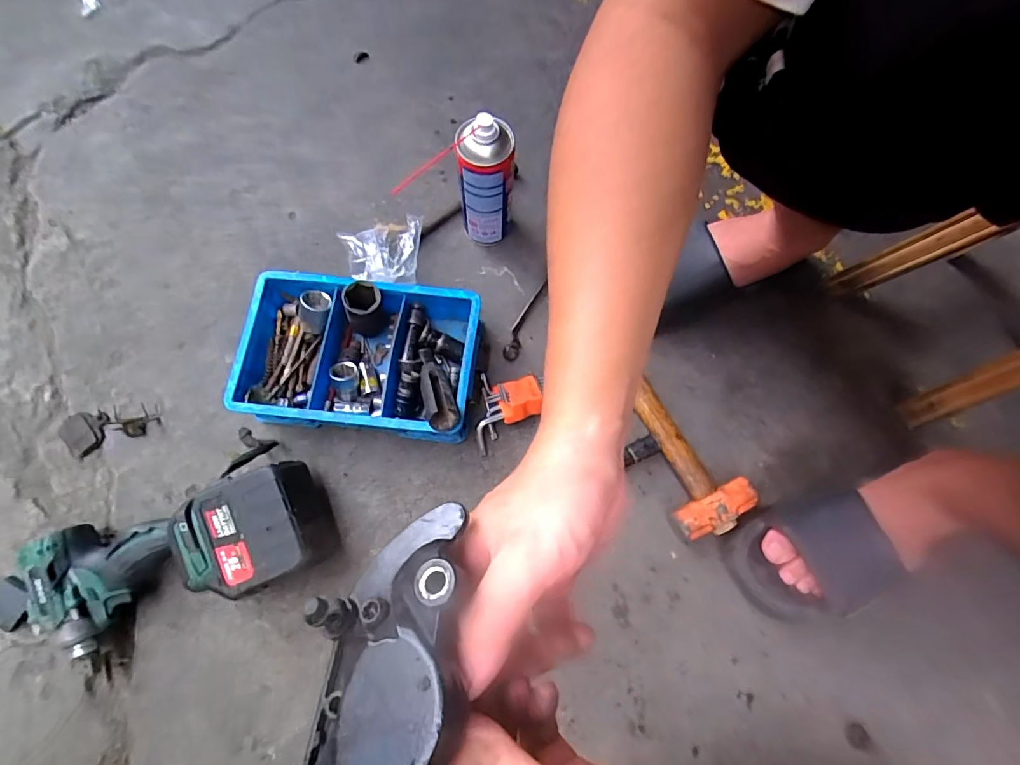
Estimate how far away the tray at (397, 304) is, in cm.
56.2
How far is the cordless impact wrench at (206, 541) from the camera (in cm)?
49.1
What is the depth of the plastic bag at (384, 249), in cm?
62.6
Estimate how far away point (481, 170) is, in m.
0.532
